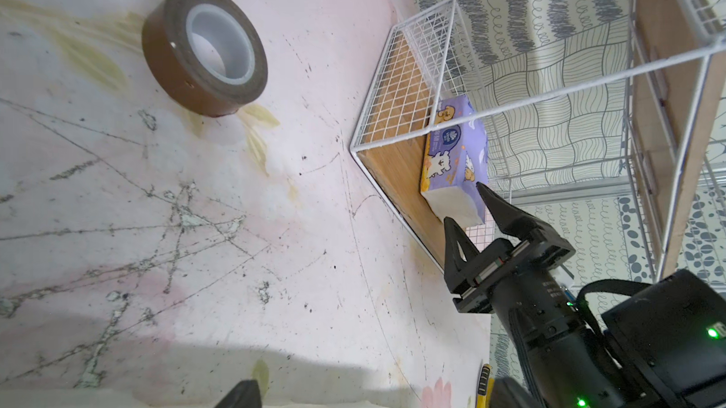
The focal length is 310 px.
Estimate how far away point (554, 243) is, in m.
0.247
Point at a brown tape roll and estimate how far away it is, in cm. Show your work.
Location: (210, 70)
Edge pixels: (161, 86), (247, 18)
Span in the image = √((247 - 161)² + (86 - 18)²) = 110 px
Physical span ≈ 5.9 cm
Depth = focal length × physical span / span in the image = 310 × 5.9 / 110 = 16.6 cm
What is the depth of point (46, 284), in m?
0.121
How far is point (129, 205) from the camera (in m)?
0.145
